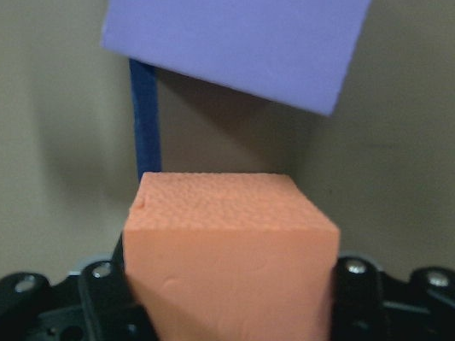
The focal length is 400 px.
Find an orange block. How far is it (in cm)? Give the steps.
Position in the image: (231, 255)
Opposite edges: (124, 256), (335, 258)
Apparent span = √((335 - 124)² + (258 - 256)²) = 211 px
Real span ≈ 5.6 cm
Distance = focal length · real span / apparent span = 400 · 5.6 / 211 = 10.6 cm
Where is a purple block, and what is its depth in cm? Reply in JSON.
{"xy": [256, 12], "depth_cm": 9.4}
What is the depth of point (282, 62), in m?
0.10
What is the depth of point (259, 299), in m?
0.11
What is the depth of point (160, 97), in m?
0.16
